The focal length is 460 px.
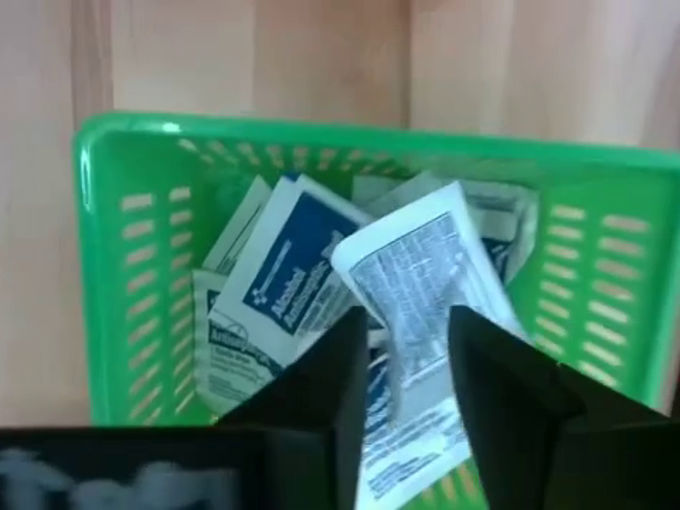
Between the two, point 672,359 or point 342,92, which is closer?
point 342,92

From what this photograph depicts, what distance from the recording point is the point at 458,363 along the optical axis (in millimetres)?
94

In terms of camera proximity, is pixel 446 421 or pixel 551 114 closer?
pixel 446 421

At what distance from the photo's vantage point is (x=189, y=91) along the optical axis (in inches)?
6.08

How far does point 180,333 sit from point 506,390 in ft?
0.364

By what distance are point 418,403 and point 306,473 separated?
0.257ft

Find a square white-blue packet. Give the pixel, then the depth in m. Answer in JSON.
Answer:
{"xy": [422, 303], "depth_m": 0.118}

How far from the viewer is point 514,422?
6.8 centimetres

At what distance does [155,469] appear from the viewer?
0.037 m

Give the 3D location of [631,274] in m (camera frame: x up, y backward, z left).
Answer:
(-0.006, -0.130, -0.086)

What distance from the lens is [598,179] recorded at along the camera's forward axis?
13.3 centimetres

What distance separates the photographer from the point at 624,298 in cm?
13.4

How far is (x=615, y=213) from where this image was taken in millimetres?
133

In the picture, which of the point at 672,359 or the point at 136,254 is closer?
the point at 136,254

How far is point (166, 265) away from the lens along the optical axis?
0.455ft

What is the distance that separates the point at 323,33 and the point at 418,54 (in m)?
0.033

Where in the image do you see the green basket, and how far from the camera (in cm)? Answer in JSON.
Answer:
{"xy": [115, 269], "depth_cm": 11.3}

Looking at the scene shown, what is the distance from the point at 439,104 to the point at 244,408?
0.131 meters

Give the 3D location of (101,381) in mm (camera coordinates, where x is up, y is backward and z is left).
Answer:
(-30, -113, 56)
